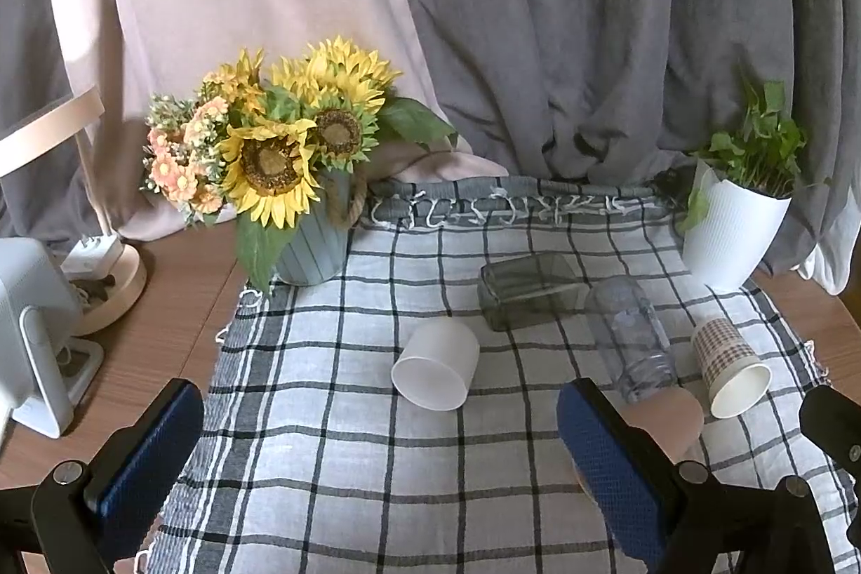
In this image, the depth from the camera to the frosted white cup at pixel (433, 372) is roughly 34.8 cm.
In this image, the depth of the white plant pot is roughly 40.3 cm.
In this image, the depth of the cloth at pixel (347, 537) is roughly 28.4 cm.
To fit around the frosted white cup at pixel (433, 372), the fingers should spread 6.2 cm.
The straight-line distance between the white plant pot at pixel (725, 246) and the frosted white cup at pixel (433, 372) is 39.9 cm.
